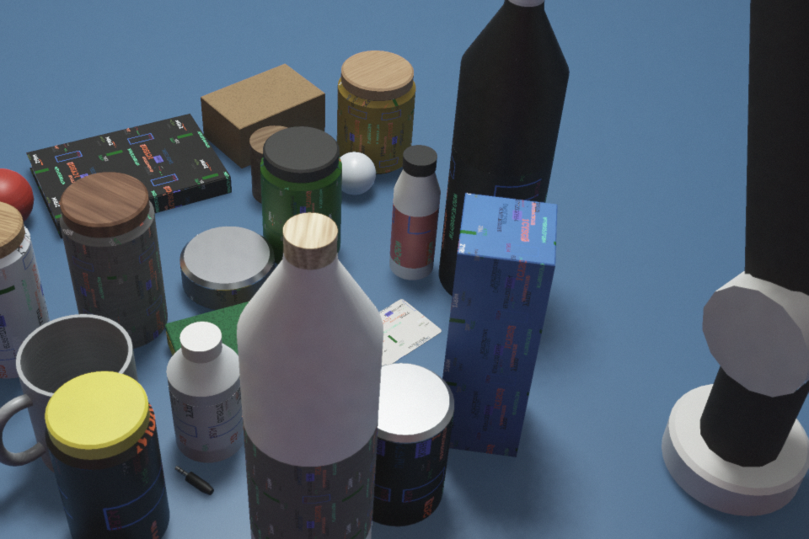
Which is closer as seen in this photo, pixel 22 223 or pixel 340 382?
pixel 340 382

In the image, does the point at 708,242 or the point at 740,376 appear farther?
the point at 708,242

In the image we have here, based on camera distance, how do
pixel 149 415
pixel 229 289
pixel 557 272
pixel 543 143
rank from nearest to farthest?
pixel 149 415, pixel 543 143, pixel 229 289, pixel 557 272

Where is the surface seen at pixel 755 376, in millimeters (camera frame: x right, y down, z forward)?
(246, 75, 768)

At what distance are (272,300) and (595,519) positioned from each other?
0.36 m

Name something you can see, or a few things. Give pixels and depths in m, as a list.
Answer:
- jar (376, 108): 1.083 m
- bottle (415, 215): 0.978 m

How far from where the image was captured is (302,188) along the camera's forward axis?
961 millimetres

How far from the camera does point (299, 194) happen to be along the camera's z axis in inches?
37.94

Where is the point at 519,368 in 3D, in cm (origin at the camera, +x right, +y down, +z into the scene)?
(8.6, 7.4, 81.5)

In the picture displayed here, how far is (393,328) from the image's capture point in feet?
3.23

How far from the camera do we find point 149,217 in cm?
88.3

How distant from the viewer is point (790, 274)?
2.389ft

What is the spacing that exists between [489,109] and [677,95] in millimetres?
499

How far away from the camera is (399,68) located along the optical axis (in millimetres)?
1101

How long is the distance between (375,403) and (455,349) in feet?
0.46

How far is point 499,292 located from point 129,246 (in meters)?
0.30

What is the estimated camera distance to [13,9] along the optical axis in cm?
134.6

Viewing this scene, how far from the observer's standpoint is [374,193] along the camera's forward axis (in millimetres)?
1124
